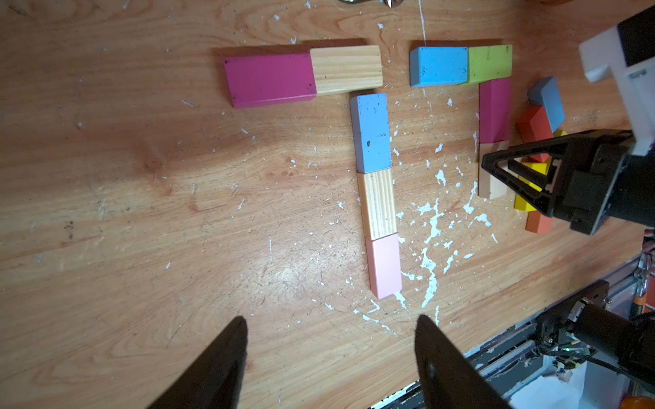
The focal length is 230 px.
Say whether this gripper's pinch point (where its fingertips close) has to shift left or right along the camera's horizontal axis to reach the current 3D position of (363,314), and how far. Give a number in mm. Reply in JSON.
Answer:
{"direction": "right", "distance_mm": 35}

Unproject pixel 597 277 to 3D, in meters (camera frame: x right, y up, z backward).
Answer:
(0.493, -0.139, -0.423)

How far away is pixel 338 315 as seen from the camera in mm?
231

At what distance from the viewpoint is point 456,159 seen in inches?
9.94

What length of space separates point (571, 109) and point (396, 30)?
0.961 ft

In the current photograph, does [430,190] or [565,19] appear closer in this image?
[430,190]

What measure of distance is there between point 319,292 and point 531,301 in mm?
356

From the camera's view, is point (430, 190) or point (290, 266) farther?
point (430, 190)

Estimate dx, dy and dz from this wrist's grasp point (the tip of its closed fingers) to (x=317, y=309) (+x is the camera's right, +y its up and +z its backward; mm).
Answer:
(-13, -51, -126)

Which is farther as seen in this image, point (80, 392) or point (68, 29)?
point (80, 392)

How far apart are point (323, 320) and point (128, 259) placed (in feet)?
0.547

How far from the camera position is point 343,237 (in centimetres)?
21.8

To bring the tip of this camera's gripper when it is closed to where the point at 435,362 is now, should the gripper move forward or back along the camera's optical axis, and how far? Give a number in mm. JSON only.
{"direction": "back", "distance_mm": 18}

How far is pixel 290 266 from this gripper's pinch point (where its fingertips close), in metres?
0.115

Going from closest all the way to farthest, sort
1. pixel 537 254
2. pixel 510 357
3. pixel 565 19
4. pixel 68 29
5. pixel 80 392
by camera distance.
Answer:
pixel 68 29 < pixel 80 392 < pixel 565 19 < pixel 537 254 < pixel 510 357

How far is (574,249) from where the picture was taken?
1.227ft

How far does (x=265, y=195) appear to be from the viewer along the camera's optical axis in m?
0.186

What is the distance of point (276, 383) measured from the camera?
8.63 inches

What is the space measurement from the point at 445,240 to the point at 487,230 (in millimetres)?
69

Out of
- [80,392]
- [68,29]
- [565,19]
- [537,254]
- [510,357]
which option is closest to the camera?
[68,29]

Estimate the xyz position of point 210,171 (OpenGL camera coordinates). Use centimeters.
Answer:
(-8.9, 1.8, -16.9)

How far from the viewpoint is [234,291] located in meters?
0.190

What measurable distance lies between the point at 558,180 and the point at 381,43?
0.193 metres

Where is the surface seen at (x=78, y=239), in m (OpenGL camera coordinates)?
(-0.164, -0.026, -0.149)

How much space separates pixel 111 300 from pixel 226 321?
0.259ft

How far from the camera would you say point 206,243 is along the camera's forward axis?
17.6cm

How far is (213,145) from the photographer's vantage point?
0.167m
